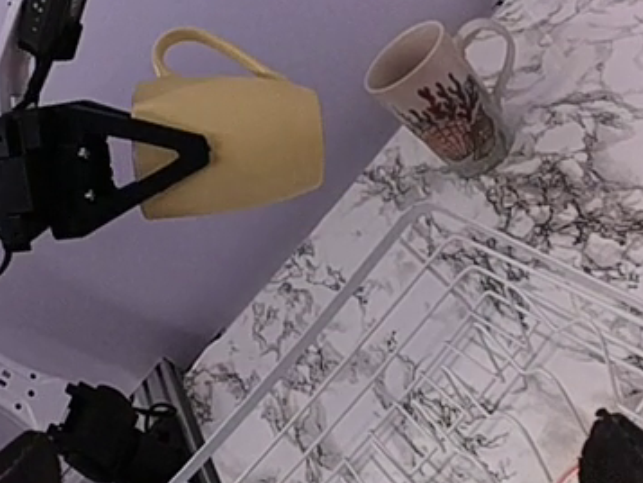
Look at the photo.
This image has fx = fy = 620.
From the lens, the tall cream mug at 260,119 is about 32 centimetres away.
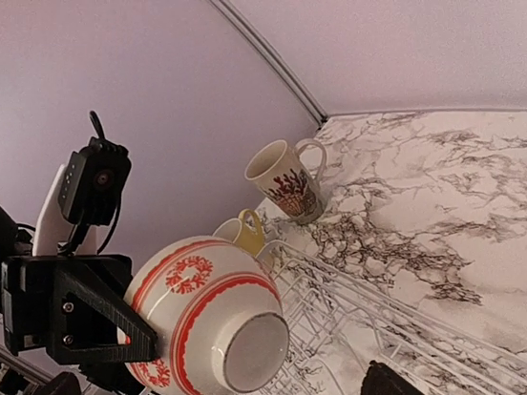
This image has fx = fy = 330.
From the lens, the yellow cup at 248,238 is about 54 centimetres away.
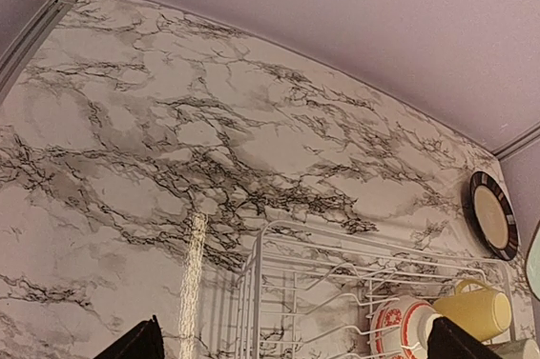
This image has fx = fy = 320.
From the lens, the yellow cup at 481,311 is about 34 centimetres away.
